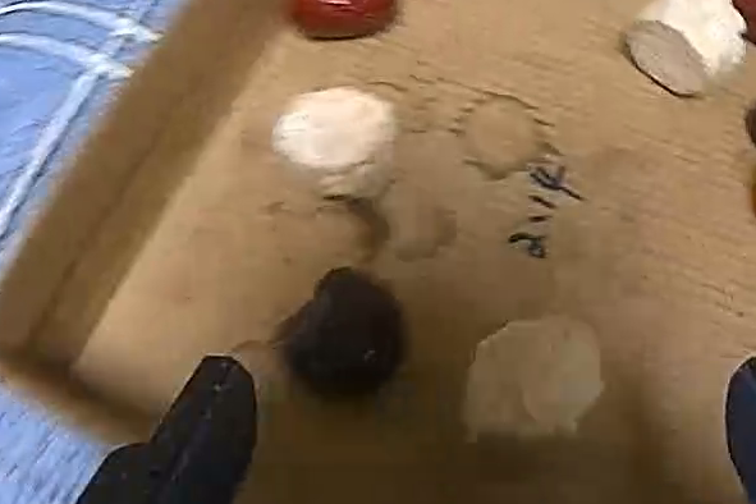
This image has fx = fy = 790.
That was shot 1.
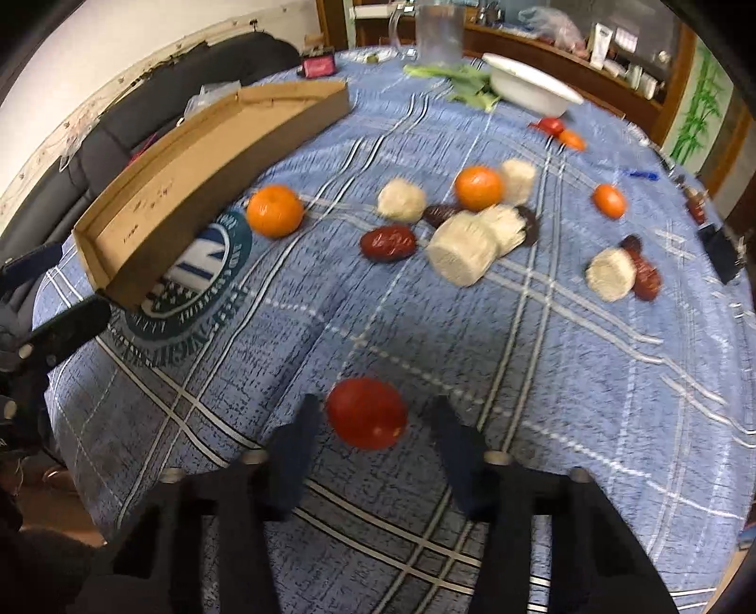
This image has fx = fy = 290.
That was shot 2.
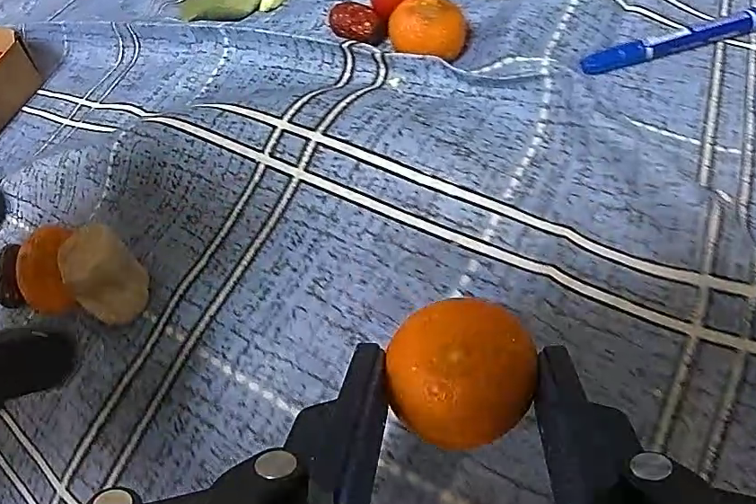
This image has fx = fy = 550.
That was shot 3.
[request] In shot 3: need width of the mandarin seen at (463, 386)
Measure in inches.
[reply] Best guess: 1.2 inches.
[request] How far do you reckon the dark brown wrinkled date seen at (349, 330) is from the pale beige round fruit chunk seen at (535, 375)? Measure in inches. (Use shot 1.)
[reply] Around 1.5 inches, point to point.
